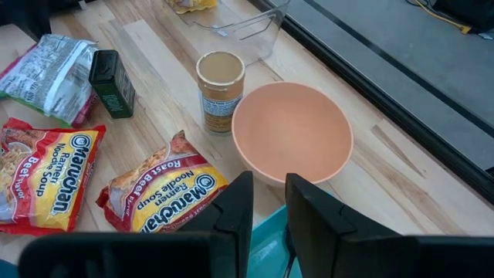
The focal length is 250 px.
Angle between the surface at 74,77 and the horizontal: 56°
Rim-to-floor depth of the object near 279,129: 63 mm
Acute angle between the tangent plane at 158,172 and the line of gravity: 78°
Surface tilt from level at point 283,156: 4°
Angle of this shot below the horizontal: 59°
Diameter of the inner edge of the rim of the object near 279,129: 137 mm
